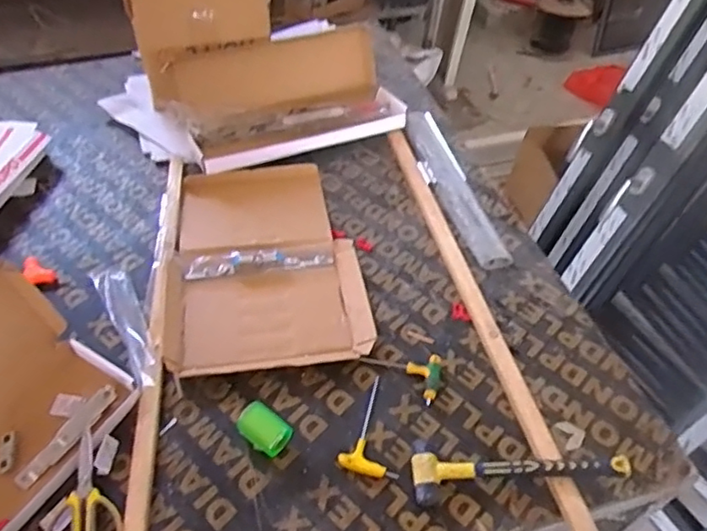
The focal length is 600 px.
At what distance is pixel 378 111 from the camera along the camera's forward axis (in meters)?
1.240

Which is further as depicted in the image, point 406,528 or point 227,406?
point 227,406

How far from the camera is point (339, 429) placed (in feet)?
2.609

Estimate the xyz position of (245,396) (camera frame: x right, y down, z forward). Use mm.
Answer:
(-152, 183, 825)

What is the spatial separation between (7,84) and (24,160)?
0.330m

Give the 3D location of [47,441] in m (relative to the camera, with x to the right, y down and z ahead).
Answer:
(-0.411, 0.237, 0.774)

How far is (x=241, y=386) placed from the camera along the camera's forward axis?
0.830 metres

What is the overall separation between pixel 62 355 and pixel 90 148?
54.0cm

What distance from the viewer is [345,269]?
0.975 m

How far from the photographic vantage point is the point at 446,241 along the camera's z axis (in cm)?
103.3

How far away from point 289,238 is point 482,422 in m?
0.426

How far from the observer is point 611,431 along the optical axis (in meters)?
0.819

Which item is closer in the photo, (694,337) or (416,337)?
(416,337)

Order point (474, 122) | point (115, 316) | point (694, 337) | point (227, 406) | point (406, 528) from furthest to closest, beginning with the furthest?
1. point (474, 122)
2. point (694, 337)
3. point (115, 316)
4. point (227, 406)
5. point (406, 528)

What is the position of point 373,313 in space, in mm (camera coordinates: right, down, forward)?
(30, 74, 922)

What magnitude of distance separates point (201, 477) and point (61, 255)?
0.493m

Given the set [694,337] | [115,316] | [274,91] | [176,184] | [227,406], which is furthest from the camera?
[694,337]

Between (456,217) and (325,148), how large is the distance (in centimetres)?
30.2

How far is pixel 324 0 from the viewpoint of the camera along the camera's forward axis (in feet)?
7.496

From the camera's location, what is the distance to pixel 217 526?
0.707 m

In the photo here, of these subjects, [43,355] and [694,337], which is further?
[694,337]

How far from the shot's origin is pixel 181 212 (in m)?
1.043

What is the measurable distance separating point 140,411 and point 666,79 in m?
1.513
